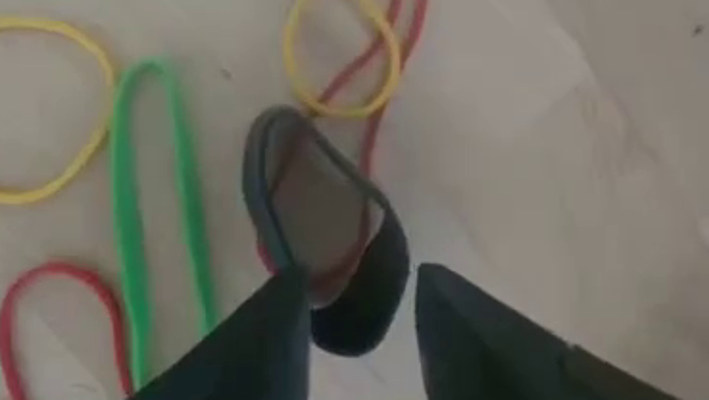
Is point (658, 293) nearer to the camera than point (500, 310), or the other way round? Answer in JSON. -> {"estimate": "point (500, 310)"}
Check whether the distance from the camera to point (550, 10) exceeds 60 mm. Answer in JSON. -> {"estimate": true}
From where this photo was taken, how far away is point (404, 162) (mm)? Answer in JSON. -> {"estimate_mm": 147}
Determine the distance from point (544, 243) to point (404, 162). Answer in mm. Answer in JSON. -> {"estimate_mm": 40}
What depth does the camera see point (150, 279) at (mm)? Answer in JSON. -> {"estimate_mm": 144}
